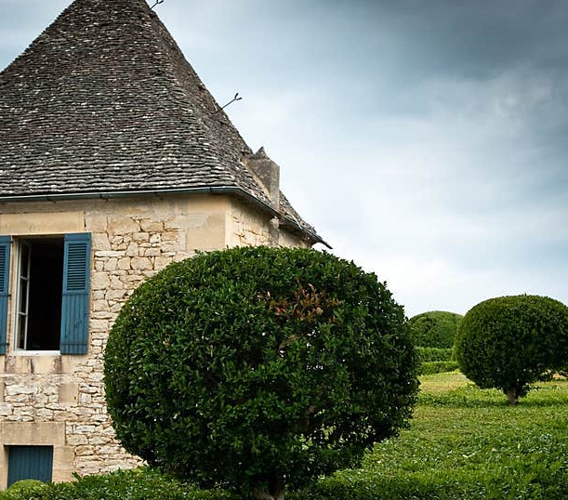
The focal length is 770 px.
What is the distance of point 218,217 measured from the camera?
10654 millimetres

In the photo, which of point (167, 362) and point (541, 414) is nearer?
point (167, 362)

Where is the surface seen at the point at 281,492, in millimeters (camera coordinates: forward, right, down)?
(6188, -23, 1952)

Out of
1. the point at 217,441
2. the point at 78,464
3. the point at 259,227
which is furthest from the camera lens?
the point at 259,227

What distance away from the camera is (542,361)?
1496 centimetres

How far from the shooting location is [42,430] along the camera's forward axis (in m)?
10.6

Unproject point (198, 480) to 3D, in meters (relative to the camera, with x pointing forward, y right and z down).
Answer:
(5.96, -0.67, 1.80)

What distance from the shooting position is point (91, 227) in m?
10.9

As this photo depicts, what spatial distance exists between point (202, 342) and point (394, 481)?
279cm

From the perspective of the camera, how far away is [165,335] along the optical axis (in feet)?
19.1

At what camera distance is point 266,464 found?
5707 mm

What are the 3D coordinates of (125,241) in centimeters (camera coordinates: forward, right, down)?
(1084, -224, -13)

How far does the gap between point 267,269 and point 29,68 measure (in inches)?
371

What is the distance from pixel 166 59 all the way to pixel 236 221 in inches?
150

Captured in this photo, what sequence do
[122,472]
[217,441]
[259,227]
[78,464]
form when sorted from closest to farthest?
[217,441]
[122,472]
[78,464]
[259,227]

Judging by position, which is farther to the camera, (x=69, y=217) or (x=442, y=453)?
(x=69, y=217)

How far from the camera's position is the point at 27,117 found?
1264cm

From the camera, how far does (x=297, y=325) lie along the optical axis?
574 centimetres

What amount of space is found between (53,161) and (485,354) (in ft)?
29.0

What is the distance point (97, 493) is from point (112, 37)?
9031 mm

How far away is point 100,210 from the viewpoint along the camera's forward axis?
431 inches

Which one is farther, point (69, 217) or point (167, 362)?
point (69, 217)

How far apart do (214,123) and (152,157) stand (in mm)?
2550
